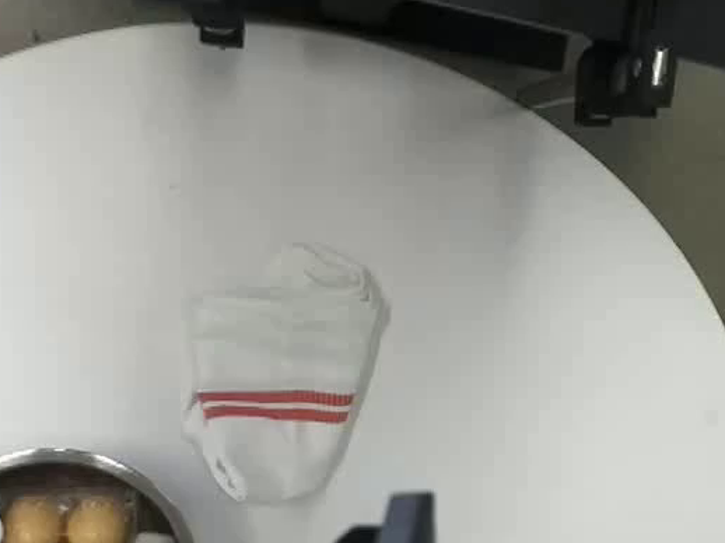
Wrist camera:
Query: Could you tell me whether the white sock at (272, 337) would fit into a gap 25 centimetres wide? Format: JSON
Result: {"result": true}
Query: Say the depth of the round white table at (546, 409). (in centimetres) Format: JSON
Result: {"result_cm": 84.8}
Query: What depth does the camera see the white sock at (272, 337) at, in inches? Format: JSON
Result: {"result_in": 30.5}
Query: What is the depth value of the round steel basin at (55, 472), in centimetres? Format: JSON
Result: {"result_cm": 77.7}
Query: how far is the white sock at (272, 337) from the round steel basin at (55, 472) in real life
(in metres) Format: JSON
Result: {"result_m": 0.193}
